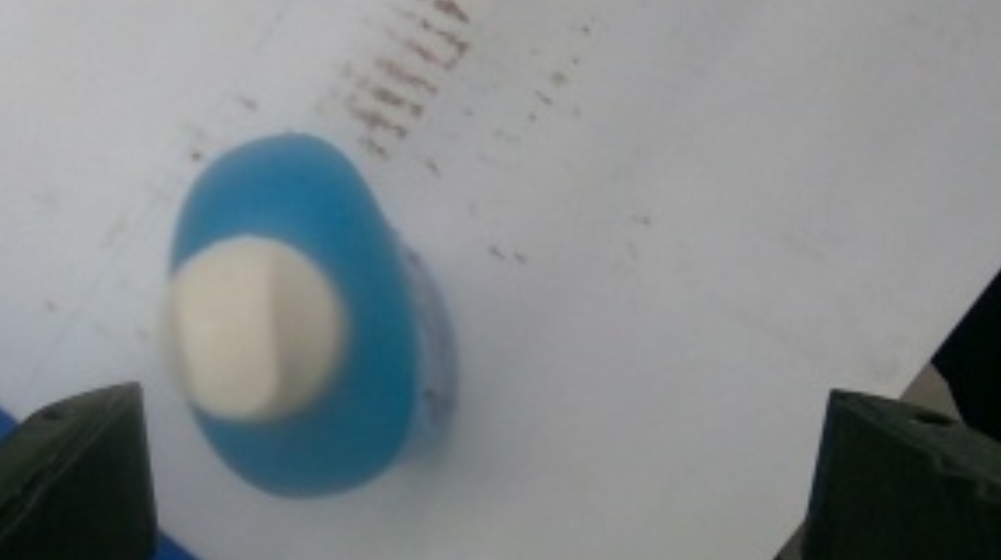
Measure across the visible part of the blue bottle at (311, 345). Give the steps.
Physical size ≈ 7.7 cm
Edge pixels: (218, 159), (376, 475)
Size in pixels = √((376 − 218)² + (475 − 159)²) = 353 px
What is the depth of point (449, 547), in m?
0.315
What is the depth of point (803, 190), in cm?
29.8
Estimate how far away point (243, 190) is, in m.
0.154
